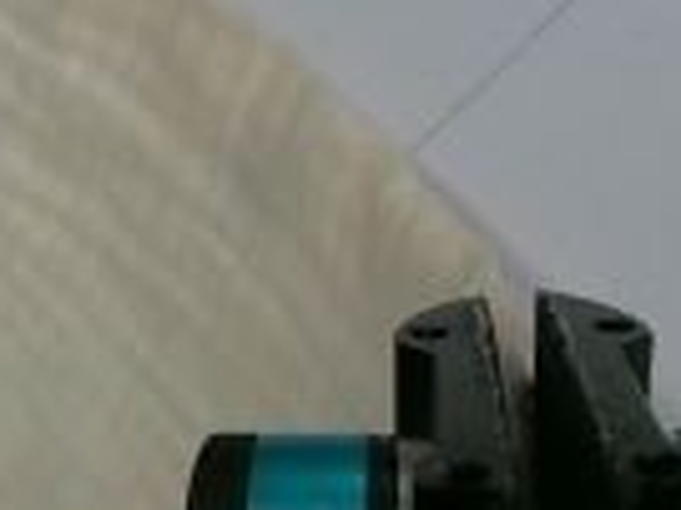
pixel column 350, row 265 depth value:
17.5 cm.
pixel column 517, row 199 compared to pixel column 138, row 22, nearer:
Pixel column 517, row 199.
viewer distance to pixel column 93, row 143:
20.5 cm.
